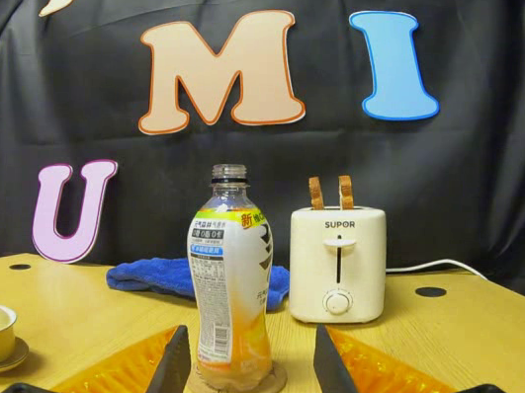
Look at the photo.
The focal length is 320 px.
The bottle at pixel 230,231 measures 5.4cm across.
